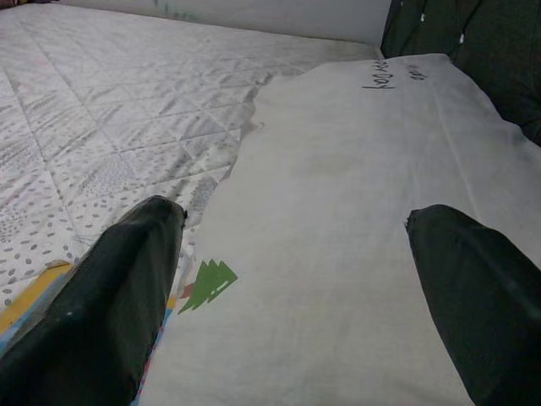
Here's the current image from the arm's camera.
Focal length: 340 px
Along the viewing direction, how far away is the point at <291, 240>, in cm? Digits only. 22.8
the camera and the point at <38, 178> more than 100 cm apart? nope
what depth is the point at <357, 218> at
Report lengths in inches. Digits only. 8.8
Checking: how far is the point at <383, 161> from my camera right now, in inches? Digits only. 10.3
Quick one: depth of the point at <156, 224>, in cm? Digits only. 7.9
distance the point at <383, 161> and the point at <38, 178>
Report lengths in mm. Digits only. 459
